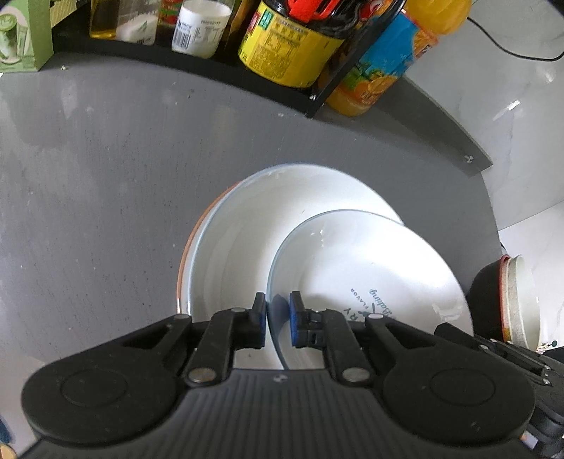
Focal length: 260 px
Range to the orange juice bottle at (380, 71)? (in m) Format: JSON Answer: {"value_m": 0.25}
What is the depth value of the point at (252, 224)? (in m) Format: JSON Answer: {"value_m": 0.19}
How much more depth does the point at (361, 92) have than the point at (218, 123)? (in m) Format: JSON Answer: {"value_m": 0.05}
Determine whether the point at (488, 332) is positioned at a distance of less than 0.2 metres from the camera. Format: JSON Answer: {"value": false}
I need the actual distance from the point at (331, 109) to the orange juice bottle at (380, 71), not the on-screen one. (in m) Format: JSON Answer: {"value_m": 0.09}
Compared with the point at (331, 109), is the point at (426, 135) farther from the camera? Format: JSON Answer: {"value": true}
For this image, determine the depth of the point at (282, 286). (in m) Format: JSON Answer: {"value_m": 0.16}
